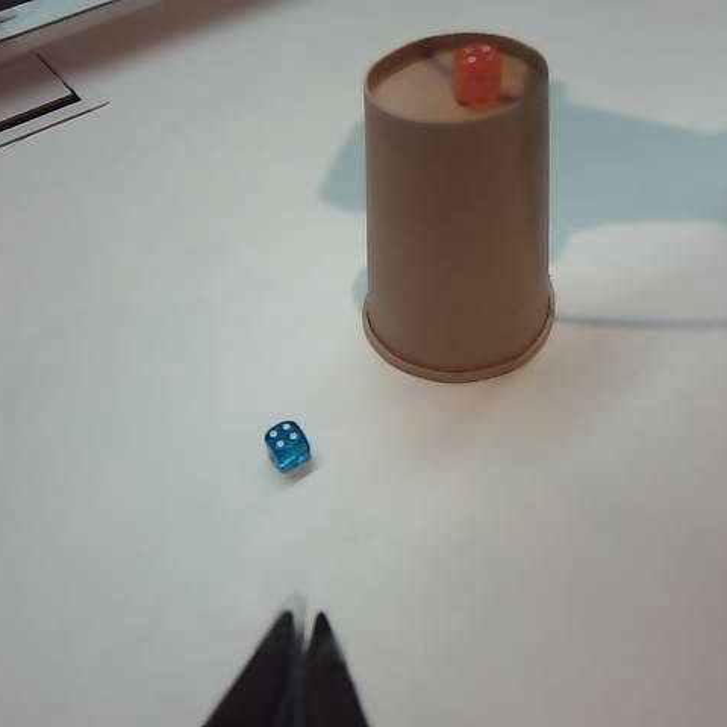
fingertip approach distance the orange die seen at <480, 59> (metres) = 0.141
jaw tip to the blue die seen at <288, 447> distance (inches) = 4.9
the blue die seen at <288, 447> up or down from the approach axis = down
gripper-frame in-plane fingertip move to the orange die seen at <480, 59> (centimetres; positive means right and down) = [+3.9, -6.1]
